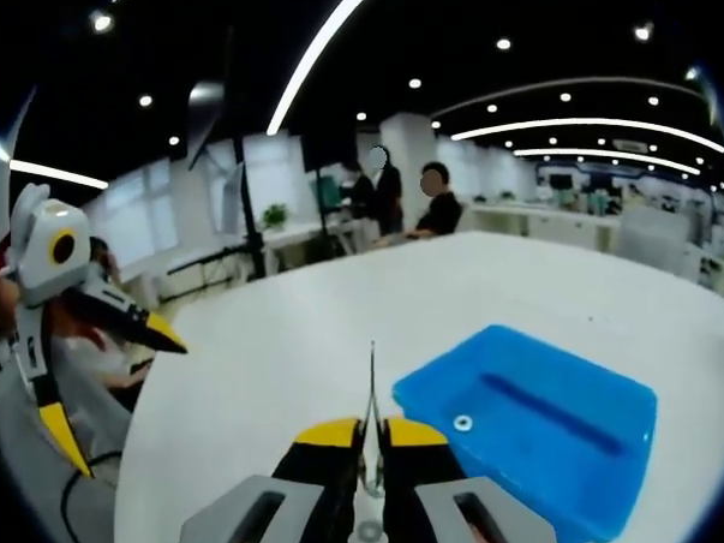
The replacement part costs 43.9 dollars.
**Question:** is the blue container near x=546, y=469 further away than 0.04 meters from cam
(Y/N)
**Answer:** Y.

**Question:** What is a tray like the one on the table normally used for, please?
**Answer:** It is normally used for holding and sorting small items.

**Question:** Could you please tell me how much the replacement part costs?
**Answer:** The replacement part costs 43.9 dollars.

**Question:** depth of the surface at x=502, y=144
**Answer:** 4.112 meters.

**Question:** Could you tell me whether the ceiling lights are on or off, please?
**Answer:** They are on.

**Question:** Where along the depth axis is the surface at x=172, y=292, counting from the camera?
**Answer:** 3.617 meters.

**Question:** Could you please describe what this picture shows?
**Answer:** A gripper with yellow tips is held over a white table with a blue tray on it, in an office where a few people are in the background.

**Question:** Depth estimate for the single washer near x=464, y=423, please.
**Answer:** 0.162 meters.

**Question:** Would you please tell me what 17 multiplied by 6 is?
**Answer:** 17 multiplied by 6 is 102.

